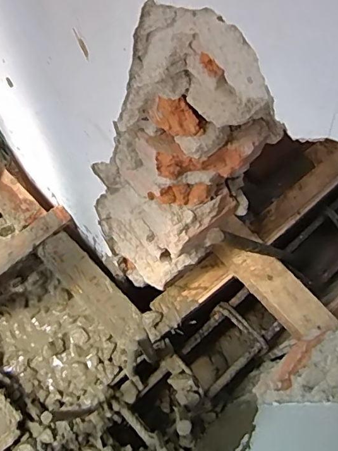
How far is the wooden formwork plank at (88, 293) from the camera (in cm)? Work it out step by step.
Endpoints: (47, 239), (140, 340)
Actual size: about 20.8 cm
Size in the image = sqrt((140 - 47)^2 + (340 - 239)^2) = 137 px
Focal length: about 450 px
Depth = focal length * actual size / size in the image = 450 * 20.8 / 137 = 68.3 cm
